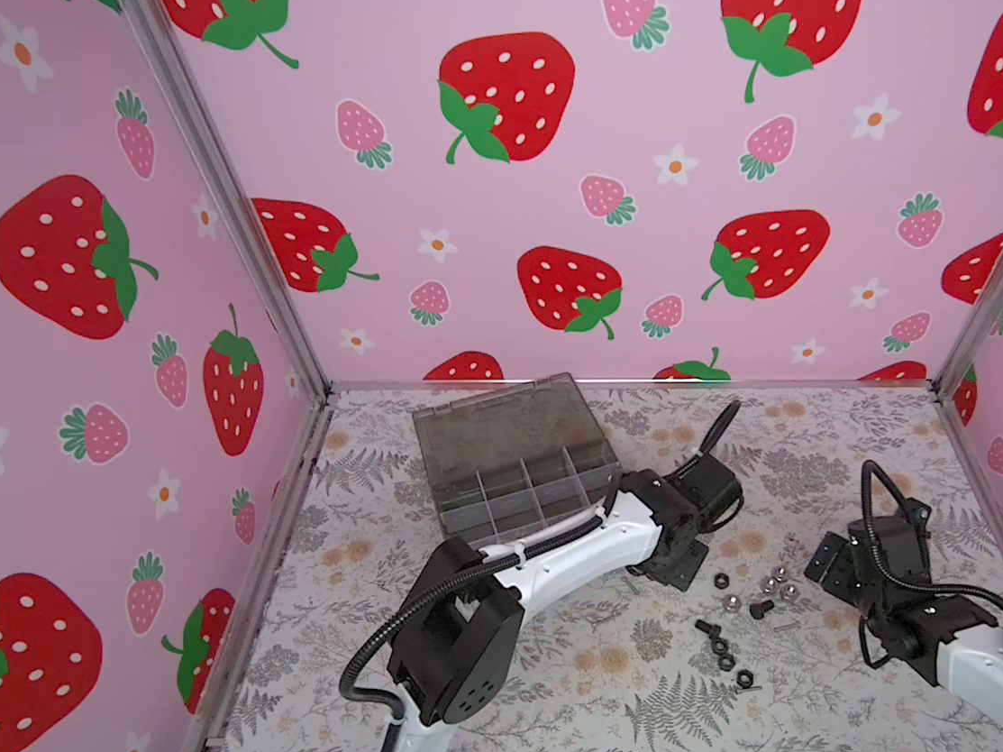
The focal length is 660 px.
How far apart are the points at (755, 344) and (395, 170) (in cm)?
66.7
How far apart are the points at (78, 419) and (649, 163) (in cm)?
77.3
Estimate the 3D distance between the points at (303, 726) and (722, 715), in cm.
54.5
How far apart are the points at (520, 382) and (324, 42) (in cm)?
61.2
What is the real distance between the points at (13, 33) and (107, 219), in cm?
18.3
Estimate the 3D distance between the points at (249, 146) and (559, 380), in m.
0.599
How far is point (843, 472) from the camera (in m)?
1.107
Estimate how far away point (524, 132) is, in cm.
91.8
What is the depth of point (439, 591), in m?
0.524
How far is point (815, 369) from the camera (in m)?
1.251
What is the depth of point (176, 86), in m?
0.825
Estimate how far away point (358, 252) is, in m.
1.062
